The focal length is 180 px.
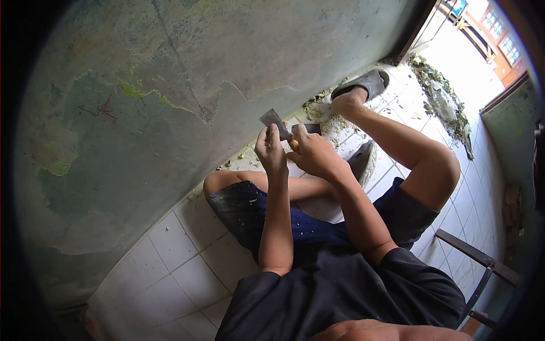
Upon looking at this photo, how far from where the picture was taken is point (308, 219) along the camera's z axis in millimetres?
521

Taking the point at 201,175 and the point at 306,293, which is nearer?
the point at 306,293

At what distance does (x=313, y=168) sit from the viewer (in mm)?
331

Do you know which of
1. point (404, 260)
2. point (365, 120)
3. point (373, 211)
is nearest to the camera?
point (404, 260)

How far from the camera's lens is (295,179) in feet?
2.007

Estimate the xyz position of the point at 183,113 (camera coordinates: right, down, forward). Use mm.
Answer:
(-202, -121, 315)

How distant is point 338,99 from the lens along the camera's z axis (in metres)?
0.599

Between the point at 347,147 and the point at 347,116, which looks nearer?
the point at 347,116

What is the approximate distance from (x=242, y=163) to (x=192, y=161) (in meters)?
0.208

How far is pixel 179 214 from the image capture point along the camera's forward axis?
0.625 metres

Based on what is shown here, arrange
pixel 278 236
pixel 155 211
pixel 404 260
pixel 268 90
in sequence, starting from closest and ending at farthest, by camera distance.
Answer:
1. pixel 404 260
2. pixel 278 236
3. pixel 268 90
4. pixel 155 211

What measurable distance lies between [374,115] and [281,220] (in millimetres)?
425

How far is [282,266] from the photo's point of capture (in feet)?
1.277

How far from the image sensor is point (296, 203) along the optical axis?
61.9 cm

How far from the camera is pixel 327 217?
1.956 ft

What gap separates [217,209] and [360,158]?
19.33 inches

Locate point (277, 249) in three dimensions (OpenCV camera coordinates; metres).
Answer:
(-0.005, 0.189, 0.393)

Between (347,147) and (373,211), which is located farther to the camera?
(347,147)

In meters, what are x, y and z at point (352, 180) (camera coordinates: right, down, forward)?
(0.140, 0.019, 0.316)

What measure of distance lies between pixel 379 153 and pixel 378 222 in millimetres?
406

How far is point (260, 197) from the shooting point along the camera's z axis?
0.501 metres

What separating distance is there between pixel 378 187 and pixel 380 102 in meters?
0.405

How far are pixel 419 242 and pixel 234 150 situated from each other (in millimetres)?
849
